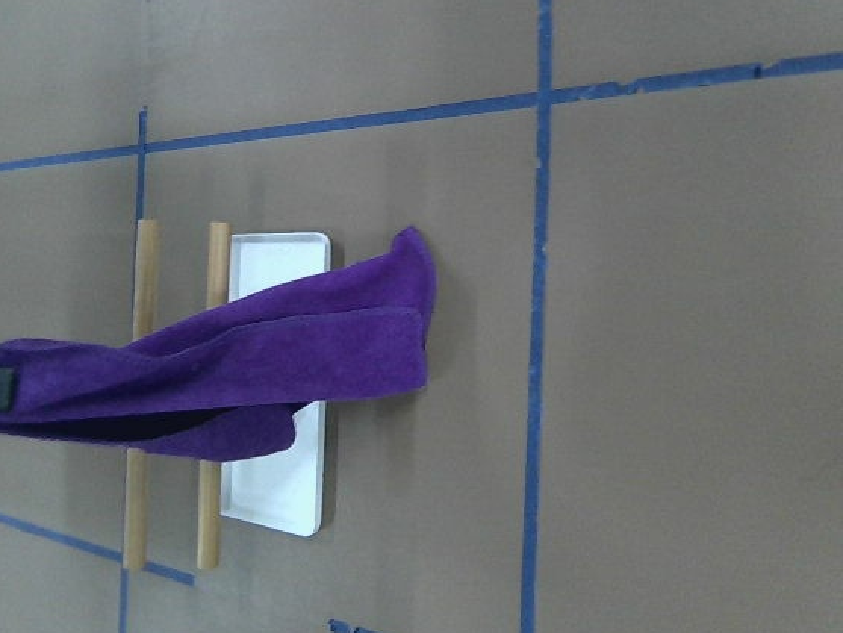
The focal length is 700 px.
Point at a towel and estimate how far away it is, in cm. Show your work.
Pixel: (215, 383)
Edge pixels: (11, 433), (430, 314)
Size in pixels = √((430 − 11)² + (433 − 314)²) = 436 px
Real size ≈ 27.9 cm
Depth = focal length × real size / size in pixels = 700 × 27.9 / 436 = 44.8 cm
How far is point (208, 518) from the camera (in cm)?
49.6
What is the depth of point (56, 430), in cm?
41.4
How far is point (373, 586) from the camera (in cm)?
53.6
